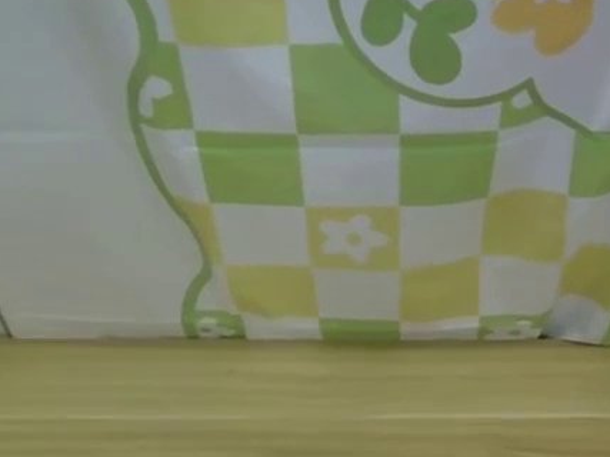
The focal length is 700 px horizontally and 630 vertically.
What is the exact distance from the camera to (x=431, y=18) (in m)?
0.450

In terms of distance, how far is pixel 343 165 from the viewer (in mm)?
522

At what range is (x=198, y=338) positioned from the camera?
0.694m

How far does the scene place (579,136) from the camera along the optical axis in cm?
50.5

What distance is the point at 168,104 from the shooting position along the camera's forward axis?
1.664ft

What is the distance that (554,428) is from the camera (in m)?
0.538

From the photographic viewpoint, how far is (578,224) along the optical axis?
1.783 ft

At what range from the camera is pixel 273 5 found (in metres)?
0.460
